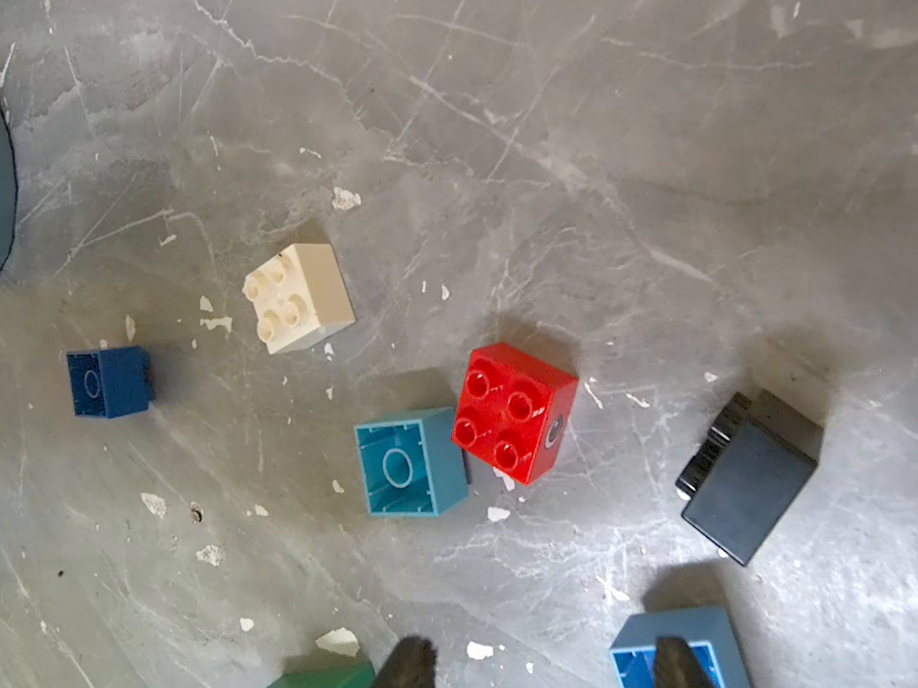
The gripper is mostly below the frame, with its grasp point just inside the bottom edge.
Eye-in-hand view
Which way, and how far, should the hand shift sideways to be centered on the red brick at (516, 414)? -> 0.5 centimetres to the left
